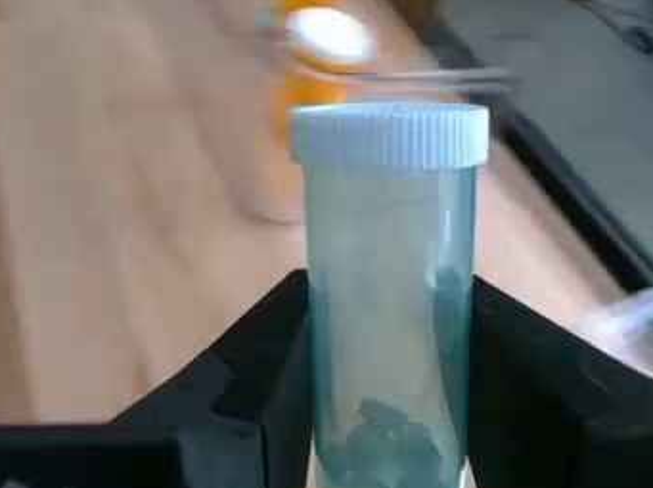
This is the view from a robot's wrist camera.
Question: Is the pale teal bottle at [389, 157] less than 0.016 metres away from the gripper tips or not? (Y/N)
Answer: N

